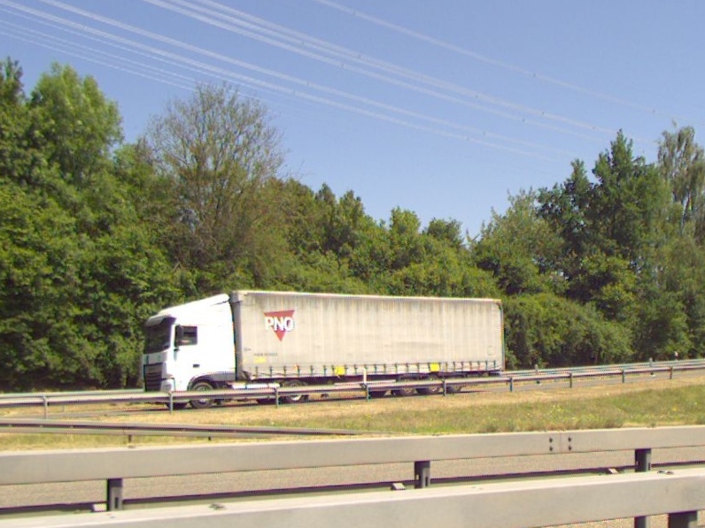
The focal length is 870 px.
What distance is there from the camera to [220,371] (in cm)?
3166

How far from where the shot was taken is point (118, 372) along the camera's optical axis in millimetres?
37562

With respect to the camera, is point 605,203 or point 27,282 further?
point 605,203

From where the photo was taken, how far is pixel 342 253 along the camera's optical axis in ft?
159

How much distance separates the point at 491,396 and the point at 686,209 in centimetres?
4398

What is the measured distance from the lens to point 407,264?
4936 centimetres

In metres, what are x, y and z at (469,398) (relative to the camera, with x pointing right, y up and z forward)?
(4.57, -5.03, 33.31)

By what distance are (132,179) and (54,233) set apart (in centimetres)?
666

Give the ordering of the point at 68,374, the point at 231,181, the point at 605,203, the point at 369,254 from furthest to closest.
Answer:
1. the point at 605,203
2. the point at 369,254
3. the point at 231,181
4. the point at 68,374

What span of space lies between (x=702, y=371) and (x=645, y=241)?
20.8 meters

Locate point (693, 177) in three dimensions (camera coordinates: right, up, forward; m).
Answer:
(27.59, 6.73, 69.68)

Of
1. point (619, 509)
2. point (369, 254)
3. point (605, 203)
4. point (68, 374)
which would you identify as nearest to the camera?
point (619, 509)

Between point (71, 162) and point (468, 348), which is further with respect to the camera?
point (71, 162)

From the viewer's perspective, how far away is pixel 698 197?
71.8 m

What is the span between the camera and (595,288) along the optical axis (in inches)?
2320

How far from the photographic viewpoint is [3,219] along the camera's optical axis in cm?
3741

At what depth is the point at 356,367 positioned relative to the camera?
3517 centimetres

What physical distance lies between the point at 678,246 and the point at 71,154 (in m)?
44.1

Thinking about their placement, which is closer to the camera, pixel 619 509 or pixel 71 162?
pixel 619 509

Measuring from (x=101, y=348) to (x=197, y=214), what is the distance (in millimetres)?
8487

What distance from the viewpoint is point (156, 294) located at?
39.1 metres

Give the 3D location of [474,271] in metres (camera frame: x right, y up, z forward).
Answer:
(7.37, -0.48, 52.28)

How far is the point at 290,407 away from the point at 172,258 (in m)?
15.3
